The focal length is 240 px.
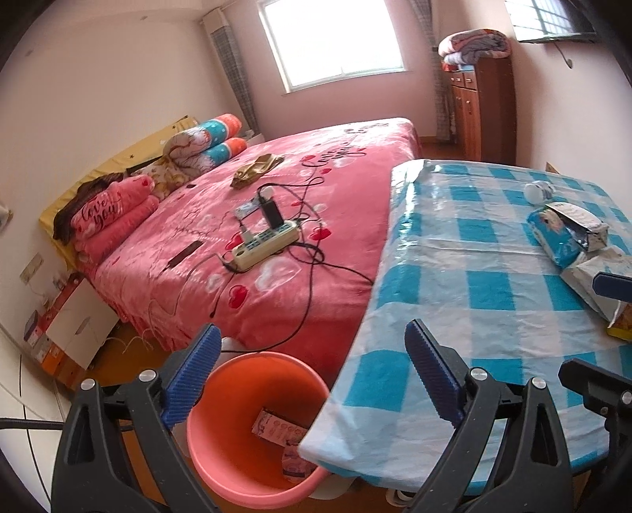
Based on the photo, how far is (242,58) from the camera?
2.192 m

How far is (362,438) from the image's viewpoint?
14.5 centimetres

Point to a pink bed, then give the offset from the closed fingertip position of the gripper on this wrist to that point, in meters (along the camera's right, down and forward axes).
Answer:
(349, 217), offset (0.091, -0.135, 0.455)

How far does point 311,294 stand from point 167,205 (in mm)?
1401

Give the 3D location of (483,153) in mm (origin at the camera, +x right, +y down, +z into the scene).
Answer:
(1213, -741, 1282)

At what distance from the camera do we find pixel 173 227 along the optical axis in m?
1.009

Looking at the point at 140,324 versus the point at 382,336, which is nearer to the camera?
the point at 382,336

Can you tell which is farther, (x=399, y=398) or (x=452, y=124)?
(x=452, y=124)

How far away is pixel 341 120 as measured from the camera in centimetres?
249.4

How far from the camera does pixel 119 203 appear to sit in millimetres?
1101

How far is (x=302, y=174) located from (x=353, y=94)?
80.90 inches

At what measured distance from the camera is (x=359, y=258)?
0.456 m

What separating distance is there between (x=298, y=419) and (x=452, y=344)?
33.4 centimetres

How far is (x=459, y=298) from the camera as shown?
21.7 cm

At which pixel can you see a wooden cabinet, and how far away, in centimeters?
(484, 110), 107.8 centimeters

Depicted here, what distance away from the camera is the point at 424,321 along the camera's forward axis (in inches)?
8.29

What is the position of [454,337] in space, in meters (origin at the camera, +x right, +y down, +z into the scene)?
(0.132, 0.074, 0.188)

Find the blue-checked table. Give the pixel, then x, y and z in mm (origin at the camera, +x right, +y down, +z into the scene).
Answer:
[474, 284], at (178, 29, 223)

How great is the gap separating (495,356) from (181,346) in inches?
33.31

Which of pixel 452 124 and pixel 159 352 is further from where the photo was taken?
pixel 452 124

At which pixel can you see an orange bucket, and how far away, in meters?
[221,446], 0.270 meters

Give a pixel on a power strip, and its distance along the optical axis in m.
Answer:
[264,245], 0.551 m
